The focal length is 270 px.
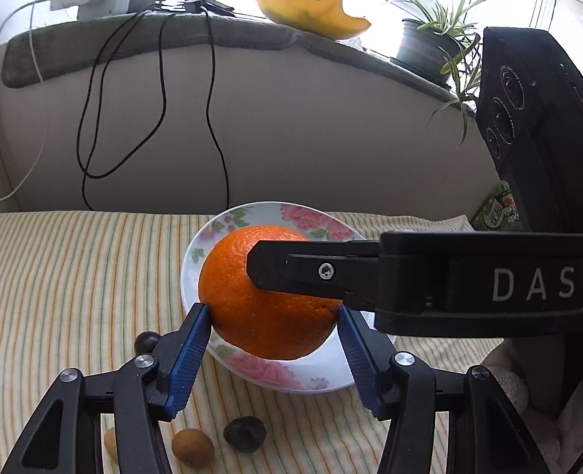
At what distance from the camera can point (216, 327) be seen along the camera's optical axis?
11.5 centimetres

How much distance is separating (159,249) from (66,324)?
110 mm

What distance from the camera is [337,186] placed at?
1.637 ft

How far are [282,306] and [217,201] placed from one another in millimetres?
372

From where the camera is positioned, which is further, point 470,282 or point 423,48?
point 423,48

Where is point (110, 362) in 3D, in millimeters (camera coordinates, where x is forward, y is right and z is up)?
(144, -126, -89)

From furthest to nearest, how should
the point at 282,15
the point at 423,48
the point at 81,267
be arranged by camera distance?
the point at 423,48
the point at 282,15
the point at 81,267

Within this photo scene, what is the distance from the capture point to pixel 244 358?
0.16 m

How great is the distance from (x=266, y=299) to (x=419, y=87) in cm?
45.7

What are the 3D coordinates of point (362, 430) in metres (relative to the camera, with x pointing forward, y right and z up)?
(0.161, 0.056, -0.144)

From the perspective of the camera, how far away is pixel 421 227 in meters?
0.37

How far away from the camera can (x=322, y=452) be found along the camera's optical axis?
0.14 metres

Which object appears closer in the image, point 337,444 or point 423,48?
point 337,444

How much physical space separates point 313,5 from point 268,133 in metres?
0.20

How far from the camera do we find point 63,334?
141 mm

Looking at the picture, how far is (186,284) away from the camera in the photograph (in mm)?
176

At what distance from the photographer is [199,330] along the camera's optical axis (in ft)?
0.32
